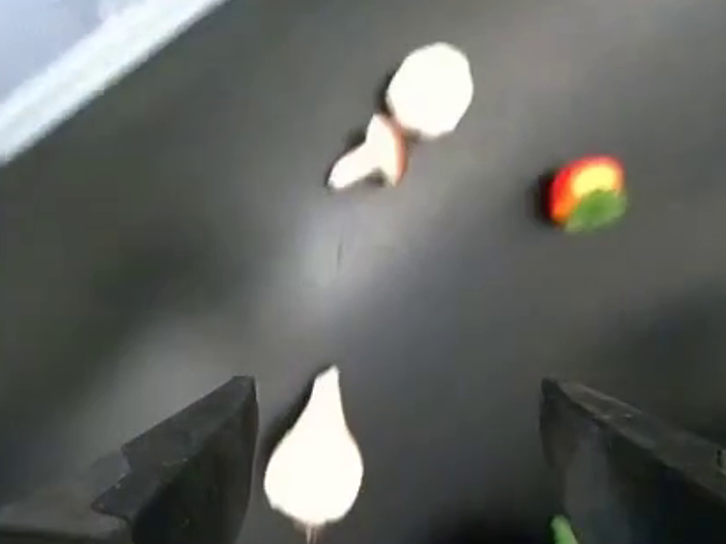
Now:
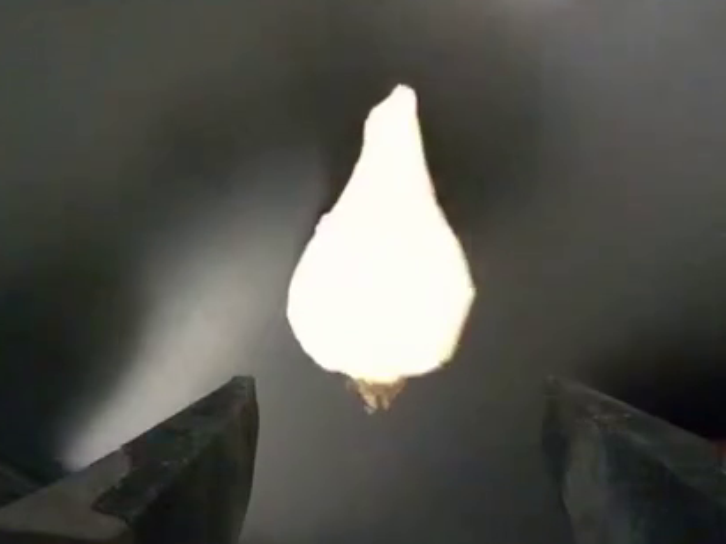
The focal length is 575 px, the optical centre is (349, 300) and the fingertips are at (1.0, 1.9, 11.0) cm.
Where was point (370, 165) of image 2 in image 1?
[314, 404]
